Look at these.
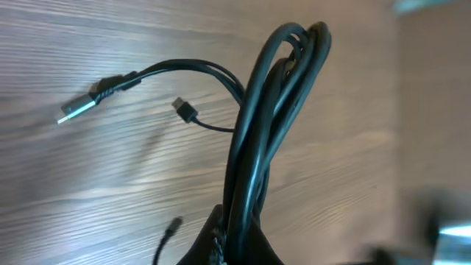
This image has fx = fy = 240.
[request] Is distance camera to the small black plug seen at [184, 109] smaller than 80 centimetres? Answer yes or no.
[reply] yes
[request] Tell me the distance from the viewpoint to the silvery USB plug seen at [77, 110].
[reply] 29.2 centimetres.
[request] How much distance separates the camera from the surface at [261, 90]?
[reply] Its depth is about 8.0 centimetres.
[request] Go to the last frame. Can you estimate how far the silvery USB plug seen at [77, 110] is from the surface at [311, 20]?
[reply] approx 48.8 centimetres
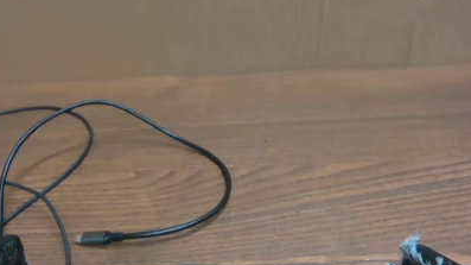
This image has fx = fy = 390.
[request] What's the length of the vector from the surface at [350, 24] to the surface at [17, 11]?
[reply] Roughly 50.6 centimetres in a straight line.
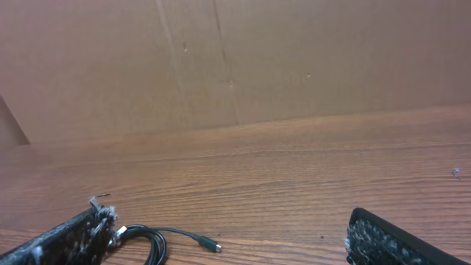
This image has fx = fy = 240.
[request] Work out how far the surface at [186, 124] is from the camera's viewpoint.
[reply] Approximately 70.5 centimetres.
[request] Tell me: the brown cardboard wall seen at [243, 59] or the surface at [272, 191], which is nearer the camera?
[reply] The nearer one is the surface at [272, 191].
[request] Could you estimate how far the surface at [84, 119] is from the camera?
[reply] 78.7 centimetres or so.
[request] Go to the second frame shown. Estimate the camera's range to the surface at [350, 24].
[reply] It's 59.7 centimetres away.
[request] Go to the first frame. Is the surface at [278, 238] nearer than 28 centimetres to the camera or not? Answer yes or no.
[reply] no
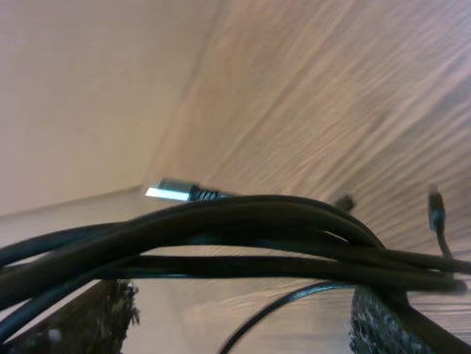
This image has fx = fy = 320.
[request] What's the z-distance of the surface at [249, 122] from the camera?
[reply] Approximately 44.4 centimetres.
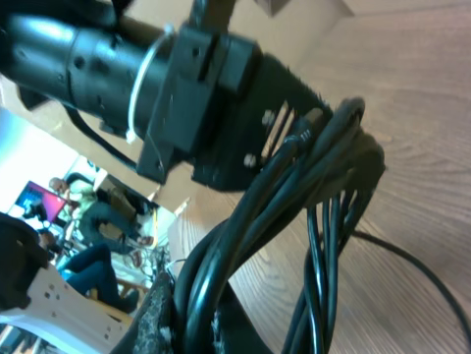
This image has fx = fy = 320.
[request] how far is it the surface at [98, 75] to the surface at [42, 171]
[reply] About 329.3 centimetres apart.
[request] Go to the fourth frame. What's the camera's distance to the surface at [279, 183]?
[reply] About 41.7 centimetres from the camera.
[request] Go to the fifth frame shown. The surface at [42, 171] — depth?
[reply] Its depth is about 290.5 centimetres.
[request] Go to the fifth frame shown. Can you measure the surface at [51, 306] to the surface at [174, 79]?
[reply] Somewhere around 35.5 centimetres.
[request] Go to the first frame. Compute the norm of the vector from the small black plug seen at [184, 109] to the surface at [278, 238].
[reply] Roughly 33.7 centimetres in a straight line.
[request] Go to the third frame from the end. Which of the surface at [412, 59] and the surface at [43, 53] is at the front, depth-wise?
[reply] It's the surface at [412, 59].
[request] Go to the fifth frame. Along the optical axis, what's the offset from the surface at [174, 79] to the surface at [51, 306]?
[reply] About 22.5 centimetres further away.
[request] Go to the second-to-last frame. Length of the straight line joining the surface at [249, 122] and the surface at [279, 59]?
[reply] Roughly 10.2 centimetres.
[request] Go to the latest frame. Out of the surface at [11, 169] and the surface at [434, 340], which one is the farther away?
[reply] The surface at [11, 169] is the more distant one.
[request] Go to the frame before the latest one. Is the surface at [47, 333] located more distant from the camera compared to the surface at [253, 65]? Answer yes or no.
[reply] no
